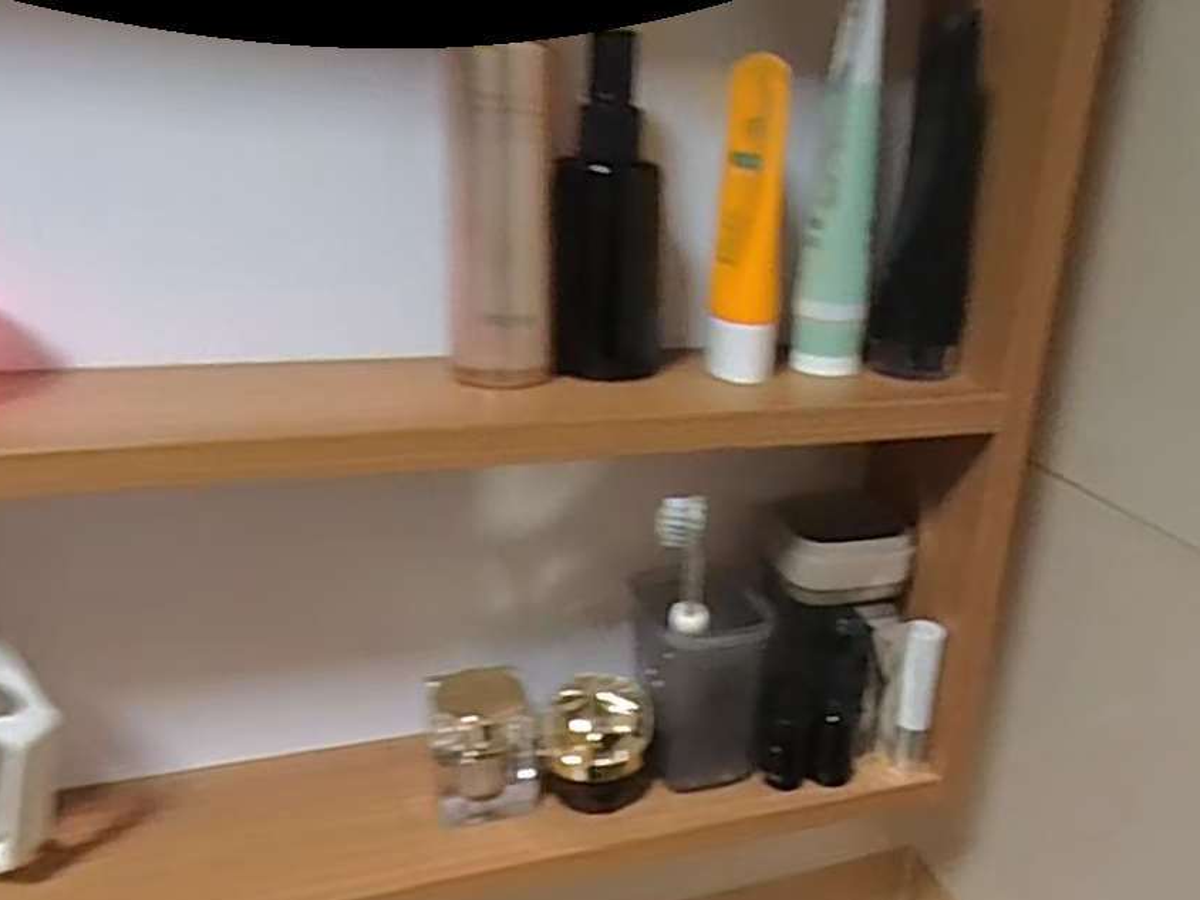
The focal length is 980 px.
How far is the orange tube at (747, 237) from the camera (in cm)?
40.8
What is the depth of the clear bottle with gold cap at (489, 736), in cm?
45.2
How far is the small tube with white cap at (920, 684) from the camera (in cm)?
48.1
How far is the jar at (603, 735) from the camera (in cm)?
45.5
